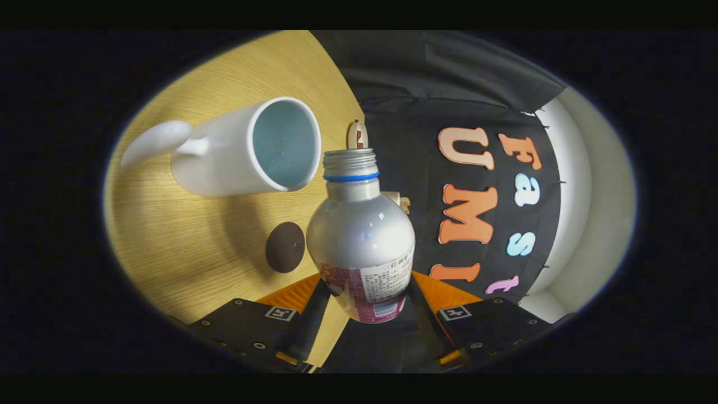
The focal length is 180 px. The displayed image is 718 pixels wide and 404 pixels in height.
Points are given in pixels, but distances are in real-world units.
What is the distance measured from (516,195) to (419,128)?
2.201 ft

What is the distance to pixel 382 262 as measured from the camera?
0.310 ft

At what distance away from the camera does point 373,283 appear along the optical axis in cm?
10.1

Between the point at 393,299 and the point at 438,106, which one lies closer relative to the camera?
the point at 393,299

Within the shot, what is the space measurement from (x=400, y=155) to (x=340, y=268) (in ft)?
2.75

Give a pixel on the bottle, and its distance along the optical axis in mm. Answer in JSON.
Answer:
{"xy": [361, 235], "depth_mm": 92}

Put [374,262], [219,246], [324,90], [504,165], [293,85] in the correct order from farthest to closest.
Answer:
1. [504,165]
2. [324,90]
3. [293,85]
4. [219,246]
5. [374,262]

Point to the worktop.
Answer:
(185, 247)

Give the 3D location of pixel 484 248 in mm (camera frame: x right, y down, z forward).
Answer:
(623, 259, 753)

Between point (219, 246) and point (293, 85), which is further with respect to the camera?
point (293, 85)

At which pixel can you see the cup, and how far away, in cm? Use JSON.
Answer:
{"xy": [247, 149], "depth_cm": 7.3}

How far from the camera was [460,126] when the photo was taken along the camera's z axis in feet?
2.51

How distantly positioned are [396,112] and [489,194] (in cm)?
69.9

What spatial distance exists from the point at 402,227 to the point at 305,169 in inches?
3.62

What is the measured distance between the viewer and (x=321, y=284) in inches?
4.91

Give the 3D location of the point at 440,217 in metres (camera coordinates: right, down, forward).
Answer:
(0.363, 0.068, 0.807)

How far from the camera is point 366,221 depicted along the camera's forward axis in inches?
3.71

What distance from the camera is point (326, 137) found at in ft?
1.49

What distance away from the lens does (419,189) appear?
2.721 feet

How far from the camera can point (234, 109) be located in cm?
13.0
